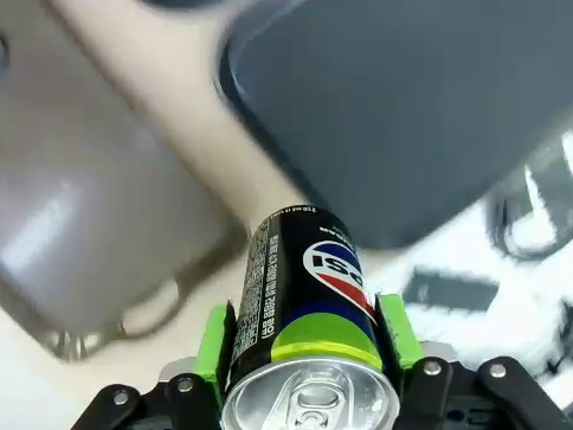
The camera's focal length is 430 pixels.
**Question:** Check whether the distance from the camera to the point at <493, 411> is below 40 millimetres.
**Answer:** No

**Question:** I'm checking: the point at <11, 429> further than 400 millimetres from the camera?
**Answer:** Yes

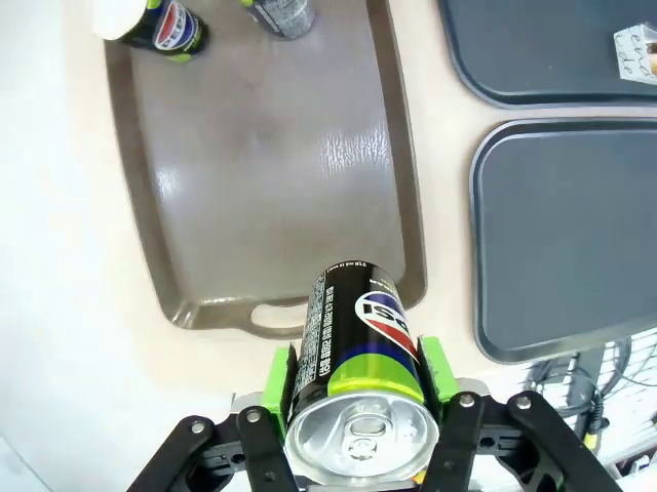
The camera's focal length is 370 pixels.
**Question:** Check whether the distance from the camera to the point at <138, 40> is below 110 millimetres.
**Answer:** No

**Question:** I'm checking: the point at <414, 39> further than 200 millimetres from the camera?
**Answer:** Yes

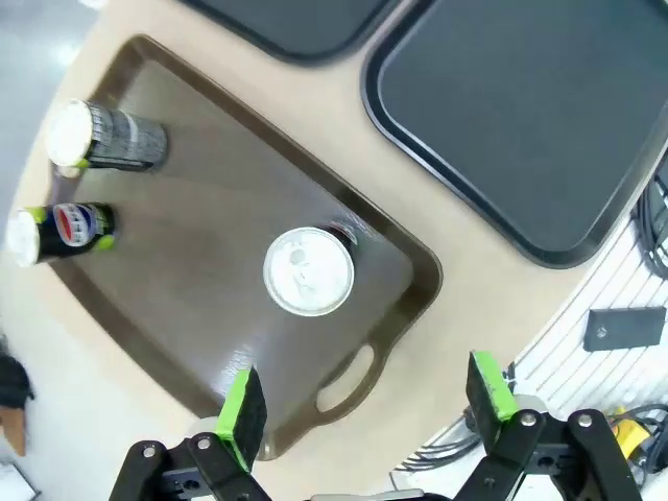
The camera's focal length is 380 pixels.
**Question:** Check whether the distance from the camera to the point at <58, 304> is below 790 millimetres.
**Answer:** Yes

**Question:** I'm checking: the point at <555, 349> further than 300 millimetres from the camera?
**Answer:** Yes

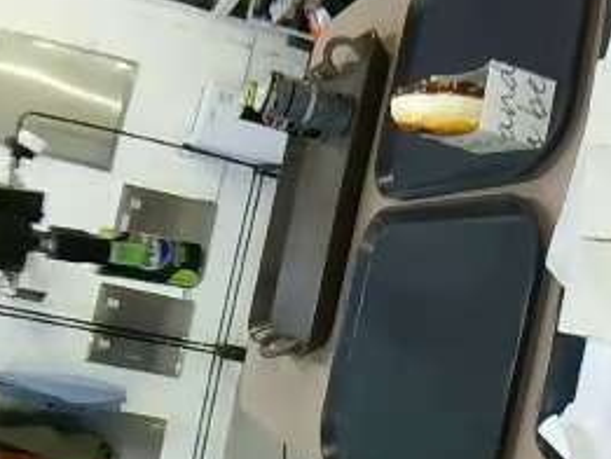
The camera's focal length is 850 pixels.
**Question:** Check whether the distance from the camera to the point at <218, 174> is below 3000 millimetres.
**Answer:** No

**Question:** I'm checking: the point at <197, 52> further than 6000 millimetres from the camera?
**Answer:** No

